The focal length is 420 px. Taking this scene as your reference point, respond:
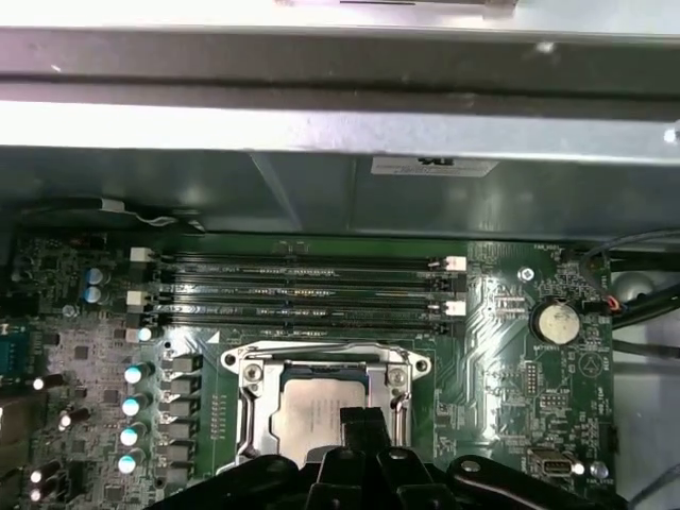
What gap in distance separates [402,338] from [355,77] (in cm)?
16.2

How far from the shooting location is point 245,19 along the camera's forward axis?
0.063m

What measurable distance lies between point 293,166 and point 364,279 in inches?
4.20

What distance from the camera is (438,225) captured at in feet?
0.599

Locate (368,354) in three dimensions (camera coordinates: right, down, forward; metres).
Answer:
(0.015, 0.046, 0.205)

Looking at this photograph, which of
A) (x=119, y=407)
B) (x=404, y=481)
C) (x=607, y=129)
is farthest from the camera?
(x=119, y=407)

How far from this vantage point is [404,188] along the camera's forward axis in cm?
12.7

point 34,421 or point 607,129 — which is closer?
point 607,129

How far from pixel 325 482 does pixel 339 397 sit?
106 mm

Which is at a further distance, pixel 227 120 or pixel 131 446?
pixel 131 446

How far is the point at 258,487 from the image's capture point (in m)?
0.098

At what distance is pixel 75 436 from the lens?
204 mm

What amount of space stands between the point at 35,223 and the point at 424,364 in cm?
18.8

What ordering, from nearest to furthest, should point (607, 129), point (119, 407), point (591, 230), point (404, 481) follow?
1. point (607, 129)
2. point (404, 481)
3. point (591, 230)
4. point (119, 407)

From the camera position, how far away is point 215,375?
20.7 centimetres

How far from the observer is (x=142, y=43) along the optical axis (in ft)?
0.207

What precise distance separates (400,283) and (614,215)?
0.094 m

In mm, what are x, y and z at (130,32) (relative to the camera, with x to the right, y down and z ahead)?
(-32, -34, 63)

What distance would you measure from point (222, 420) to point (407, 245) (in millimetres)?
125

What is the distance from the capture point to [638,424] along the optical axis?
0.716 feet

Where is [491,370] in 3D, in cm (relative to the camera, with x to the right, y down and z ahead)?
(7.6, 5.5, 20.7)

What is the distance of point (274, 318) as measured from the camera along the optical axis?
207 millimetres
